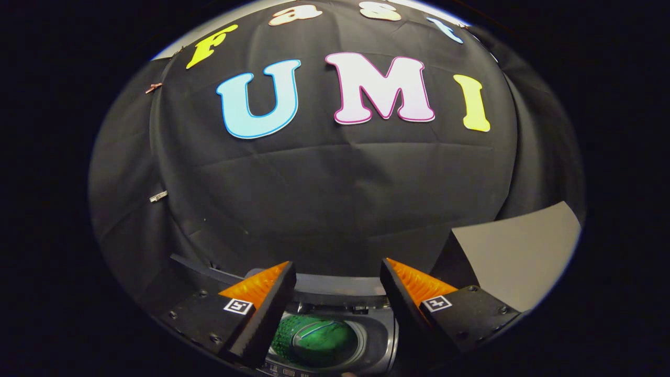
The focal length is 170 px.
[INFO] front-most of the spot at pixel (x=258, y=297), the spot at pixel (x=422, y=152): The spot at pixel (x=258, y=297)
[INFO] distance from camera to the spot at pixel (x=241, y=164): 52.4 centimeters
[INFO] the spot at pixel (x=338, y=85) to the spot at pixel (x=404, y=289) straight line: 57.3 centimeters
[INFO] viewer distance to the spot at pixel (x=317, y=143): 51.0 centimeters
[INFO] more distant: the spot at pixel (x=404, y=289) or the spot at pixel (x=338, y=85): The spot at pixel (x=338, y=85)
[INFO] the spot at pixel (x=343, y=90) depth (from camera): 43.5 centimeters
